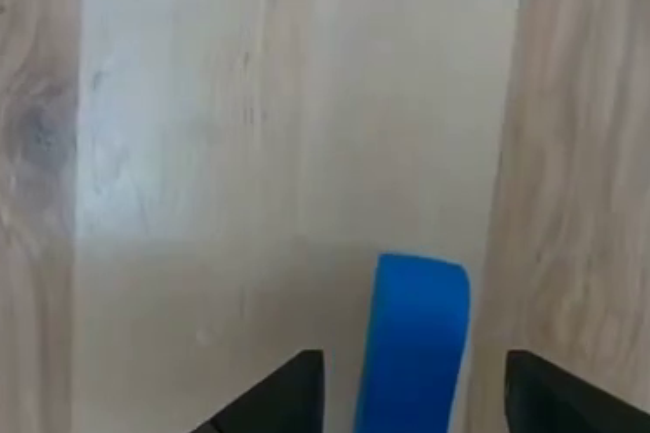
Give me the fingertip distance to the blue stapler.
0.2 inches.

